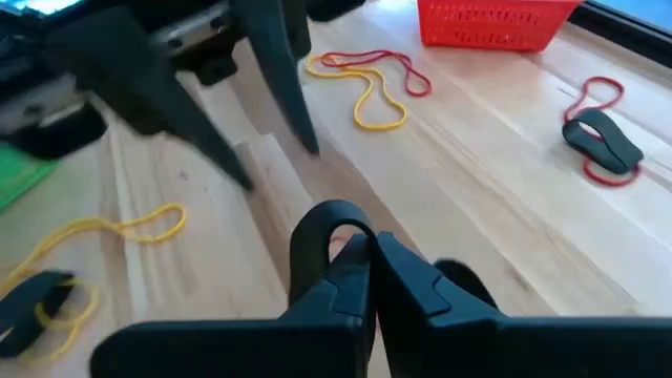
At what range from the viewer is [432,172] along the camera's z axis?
261 millimetres

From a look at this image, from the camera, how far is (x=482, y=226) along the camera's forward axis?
230mm

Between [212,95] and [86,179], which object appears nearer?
[86,179]

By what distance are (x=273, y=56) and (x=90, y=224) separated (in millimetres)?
216

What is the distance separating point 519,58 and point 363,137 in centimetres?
19.6

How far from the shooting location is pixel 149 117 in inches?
5.76

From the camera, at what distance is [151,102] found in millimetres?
120

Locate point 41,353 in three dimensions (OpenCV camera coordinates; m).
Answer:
(-0.173, 0.094, 0.194)

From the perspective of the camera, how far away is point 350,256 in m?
0.08

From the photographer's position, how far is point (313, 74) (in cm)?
35.1

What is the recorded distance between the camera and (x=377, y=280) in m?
0.09

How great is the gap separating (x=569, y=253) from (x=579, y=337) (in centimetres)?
21.7

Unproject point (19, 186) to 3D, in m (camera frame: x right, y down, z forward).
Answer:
(-0.253, -0.002, 0.264)

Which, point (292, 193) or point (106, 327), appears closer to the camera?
point (106, 327)

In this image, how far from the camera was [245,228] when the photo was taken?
0.787 feet

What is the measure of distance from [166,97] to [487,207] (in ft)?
0.68

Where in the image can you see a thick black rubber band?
(318, 233)

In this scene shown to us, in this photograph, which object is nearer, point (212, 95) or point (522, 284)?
point (522, 284)
